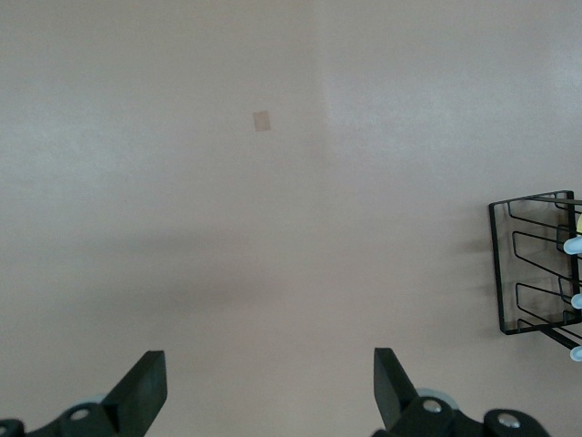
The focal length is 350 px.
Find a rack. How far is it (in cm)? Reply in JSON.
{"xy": [536, 273], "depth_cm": 58.1}
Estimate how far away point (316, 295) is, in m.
0.583
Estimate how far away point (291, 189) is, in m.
0.560
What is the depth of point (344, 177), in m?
0.558
